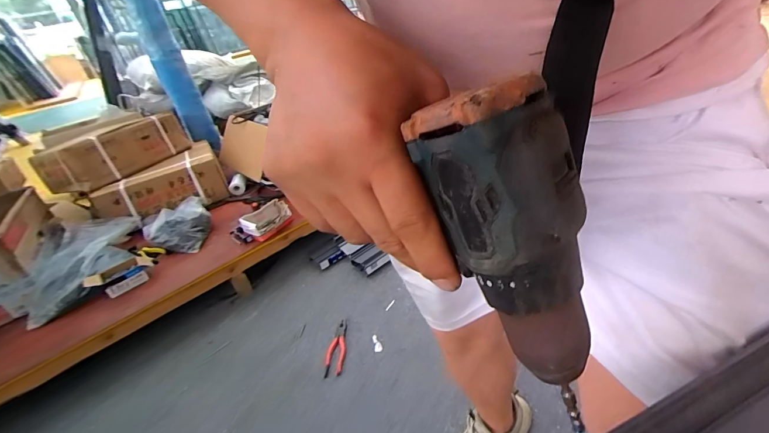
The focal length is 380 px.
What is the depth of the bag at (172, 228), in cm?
146.1
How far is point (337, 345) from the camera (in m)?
1.11
